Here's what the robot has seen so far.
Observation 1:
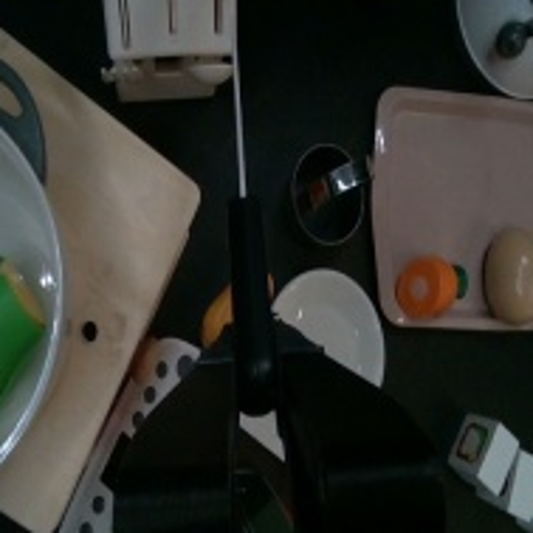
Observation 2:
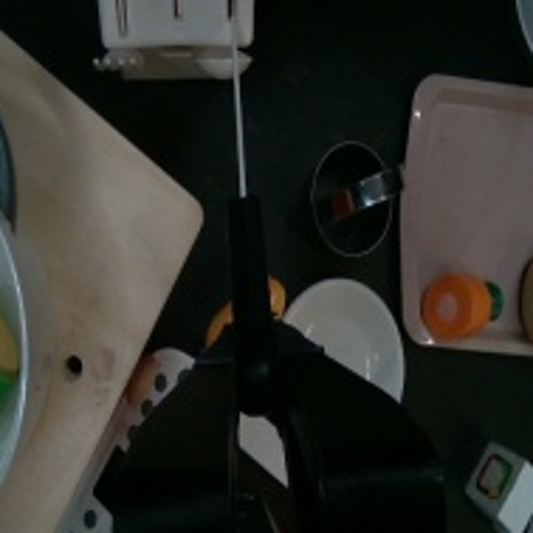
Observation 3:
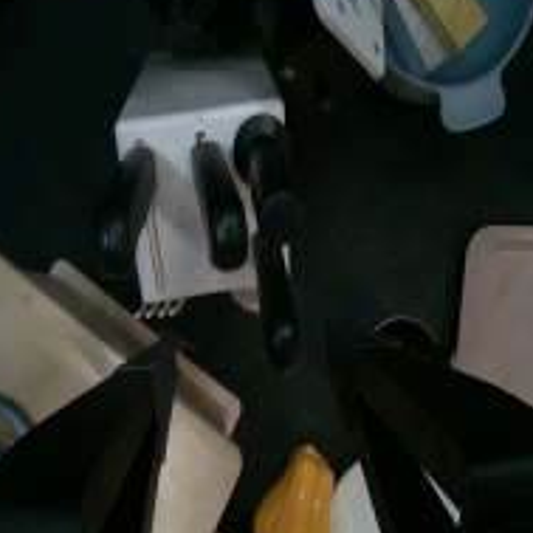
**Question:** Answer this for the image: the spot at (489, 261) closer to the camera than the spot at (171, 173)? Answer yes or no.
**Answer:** no

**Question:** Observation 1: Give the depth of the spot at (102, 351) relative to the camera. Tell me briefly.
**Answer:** Somewhere near 210 mm.

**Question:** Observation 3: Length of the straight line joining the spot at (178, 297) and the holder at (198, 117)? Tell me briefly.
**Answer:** Roughly 63 mm in a straight line.

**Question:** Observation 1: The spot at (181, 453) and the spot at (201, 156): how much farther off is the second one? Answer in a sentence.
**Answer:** It's 266 mm deeper.

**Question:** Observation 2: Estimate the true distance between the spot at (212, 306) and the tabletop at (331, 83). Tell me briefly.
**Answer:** Somewhere around 150 mm.

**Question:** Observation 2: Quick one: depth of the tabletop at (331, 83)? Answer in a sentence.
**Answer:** I'd say 328 mm.

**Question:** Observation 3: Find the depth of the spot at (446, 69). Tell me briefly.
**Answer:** 302 mm or so.

